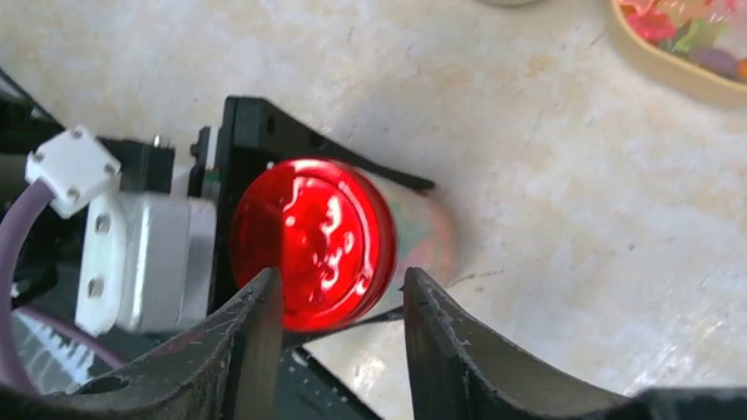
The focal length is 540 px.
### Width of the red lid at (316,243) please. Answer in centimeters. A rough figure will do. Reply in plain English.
The red lid at (316,243) has a width of 6 cm.

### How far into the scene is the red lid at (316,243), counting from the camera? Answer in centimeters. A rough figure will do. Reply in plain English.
Relative to the camera, the red lid at (316,243) sits at a depth of 19 cm.

